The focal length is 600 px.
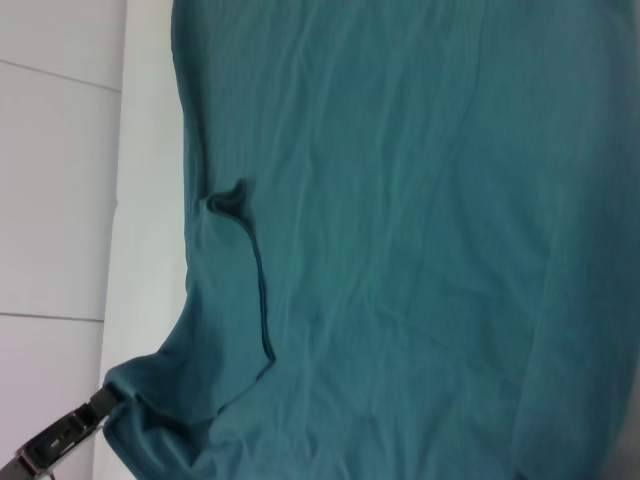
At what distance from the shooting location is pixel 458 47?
0.901ft

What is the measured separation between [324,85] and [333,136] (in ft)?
0.133

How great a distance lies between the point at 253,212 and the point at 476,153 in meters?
0.228

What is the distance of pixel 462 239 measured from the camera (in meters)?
0.255

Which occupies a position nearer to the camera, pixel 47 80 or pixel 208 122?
pixel 208 122

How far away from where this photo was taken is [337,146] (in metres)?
0.356

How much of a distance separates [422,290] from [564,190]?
3.18 inches

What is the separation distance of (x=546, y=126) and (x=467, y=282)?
68 mm

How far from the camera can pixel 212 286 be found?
1.631 ft

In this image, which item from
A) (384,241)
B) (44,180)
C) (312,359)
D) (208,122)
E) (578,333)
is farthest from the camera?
(44,180)

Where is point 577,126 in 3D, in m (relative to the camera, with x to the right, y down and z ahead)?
(0.088, -0.041, 0.214)

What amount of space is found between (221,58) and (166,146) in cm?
18.4

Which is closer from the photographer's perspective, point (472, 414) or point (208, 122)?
point (472, 414)

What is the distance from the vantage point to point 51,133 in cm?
94.1

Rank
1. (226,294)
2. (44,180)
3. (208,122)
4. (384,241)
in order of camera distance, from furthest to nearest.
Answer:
(44,180), (208,122), (226,294), (384,241)

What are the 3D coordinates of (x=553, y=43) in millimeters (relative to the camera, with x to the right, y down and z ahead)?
(85, -74, 228)

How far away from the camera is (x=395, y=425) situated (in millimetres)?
273

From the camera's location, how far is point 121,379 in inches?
19.00

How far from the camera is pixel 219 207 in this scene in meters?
0.502

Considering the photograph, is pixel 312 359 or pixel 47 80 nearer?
pixel 312 359

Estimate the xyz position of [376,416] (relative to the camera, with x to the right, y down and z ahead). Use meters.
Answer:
(0.024, 0.082, 0.287)

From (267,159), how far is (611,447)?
0.306 metres

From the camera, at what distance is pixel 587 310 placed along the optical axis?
0.200m
